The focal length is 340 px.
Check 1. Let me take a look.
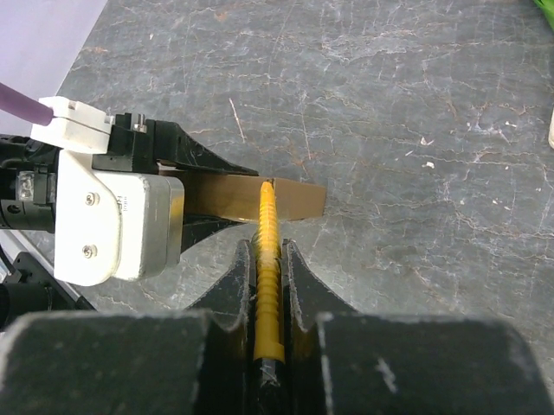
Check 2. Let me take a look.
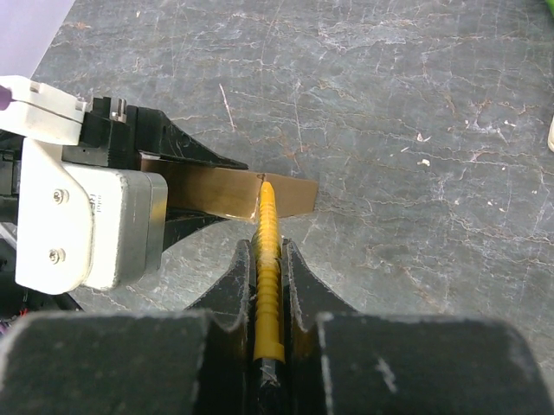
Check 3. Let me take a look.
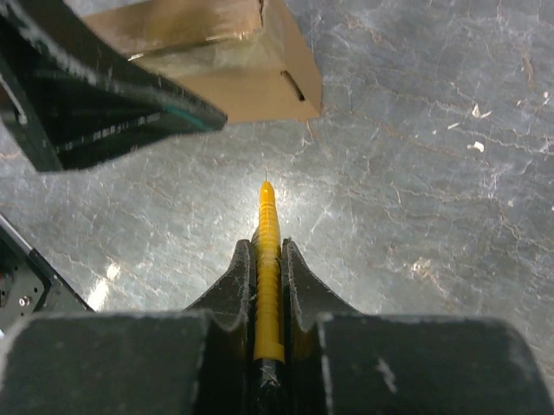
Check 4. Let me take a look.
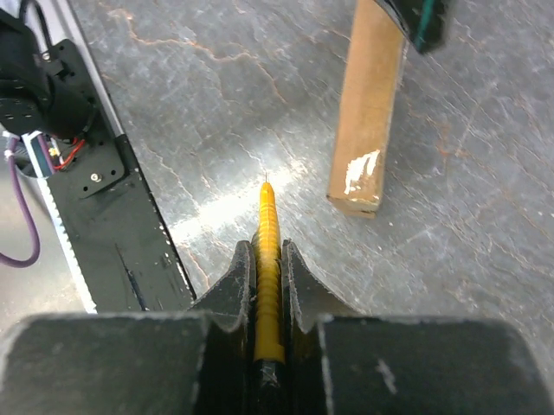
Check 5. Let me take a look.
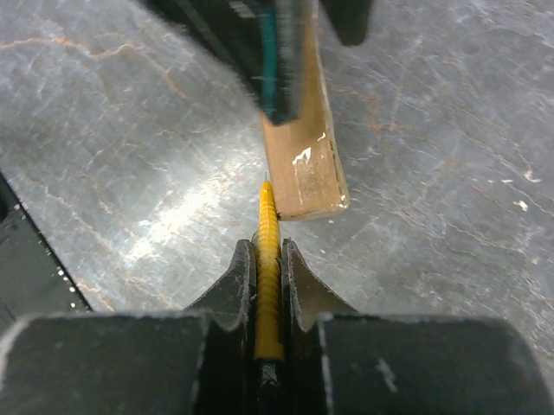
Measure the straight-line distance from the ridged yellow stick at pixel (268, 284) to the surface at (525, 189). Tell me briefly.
approx 0.26 m
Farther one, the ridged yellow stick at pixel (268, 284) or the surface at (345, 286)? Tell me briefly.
Probably the surface at (345, 286).
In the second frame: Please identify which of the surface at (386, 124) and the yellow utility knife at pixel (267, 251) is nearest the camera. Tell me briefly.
Closer: the yellow utility knife at pixel (267, 251)
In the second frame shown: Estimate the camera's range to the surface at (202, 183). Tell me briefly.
I'd estimate 0.24 m.
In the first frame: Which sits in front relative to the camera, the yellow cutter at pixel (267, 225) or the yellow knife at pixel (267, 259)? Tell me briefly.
The yellow knife is the nearer one.
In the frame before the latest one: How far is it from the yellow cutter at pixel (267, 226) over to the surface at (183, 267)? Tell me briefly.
About 0.25 m, straight-line.
